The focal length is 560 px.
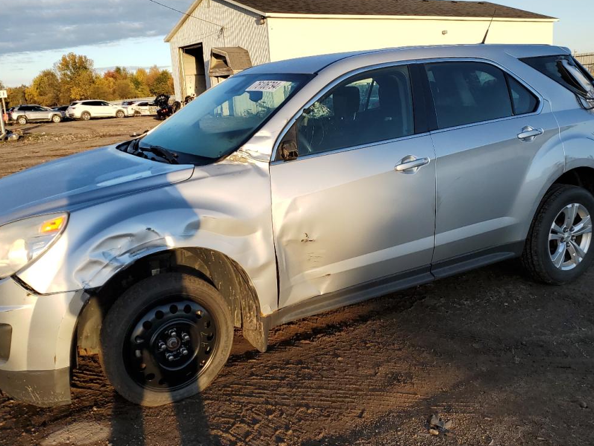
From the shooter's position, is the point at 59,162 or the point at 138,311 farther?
the point at 59,162

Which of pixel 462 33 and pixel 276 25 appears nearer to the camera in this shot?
pixel 276 25

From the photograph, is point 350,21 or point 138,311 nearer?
point 138,311

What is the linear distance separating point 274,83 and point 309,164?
0.76 m

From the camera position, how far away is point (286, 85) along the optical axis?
11.9 ft

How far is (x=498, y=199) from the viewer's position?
4.09 metres

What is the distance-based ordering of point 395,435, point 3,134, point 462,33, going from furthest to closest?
point 462,33 → point 3,134 → point 395,435

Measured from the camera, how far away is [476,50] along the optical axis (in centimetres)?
430

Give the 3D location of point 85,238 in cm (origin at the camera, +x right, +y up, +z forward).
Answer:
(-105, -8, 273)

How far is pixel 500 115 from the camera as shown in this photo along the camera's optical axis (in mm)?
4182

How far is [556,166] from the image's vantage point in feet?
14.2

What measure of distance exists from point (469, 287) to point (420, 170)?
1560 mm

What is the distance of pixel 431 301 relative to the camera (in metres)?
4.51

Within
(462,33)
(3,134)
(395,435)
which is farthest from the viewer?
(462,33)

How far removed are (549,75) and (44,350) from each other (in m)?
4.15

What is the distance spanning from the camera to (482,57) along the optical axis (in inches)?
168

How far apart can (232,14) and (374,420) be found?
2791cm

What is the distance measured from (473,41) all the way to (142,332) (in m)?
32.7

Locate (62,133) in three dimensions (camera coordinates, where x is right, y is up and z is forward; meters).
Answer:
(-11.95, 4.55, 28.04)

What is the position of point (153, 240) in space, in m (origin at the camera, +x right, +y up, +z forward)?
(-0.75, -0.09, 2.88)

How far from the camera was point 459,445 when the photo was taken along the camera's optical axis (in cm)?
276

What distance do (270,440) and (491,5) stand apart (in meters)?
42.2

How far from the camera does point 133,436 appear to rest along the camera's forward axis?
2889 millimetres
